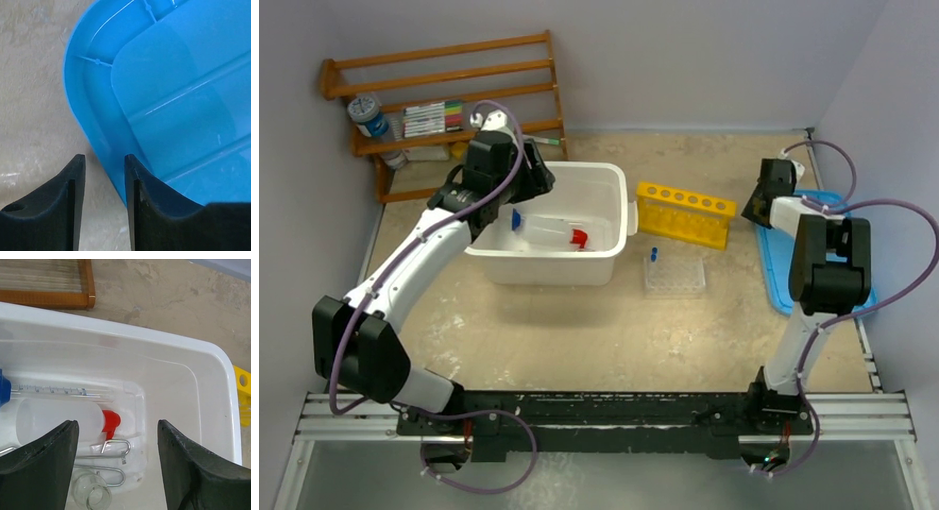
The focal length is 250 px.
> Check whether the blue lid near (206, 93) sits less than 0.031 m away from the jaw tips.
[A] No
[B] Yes
A
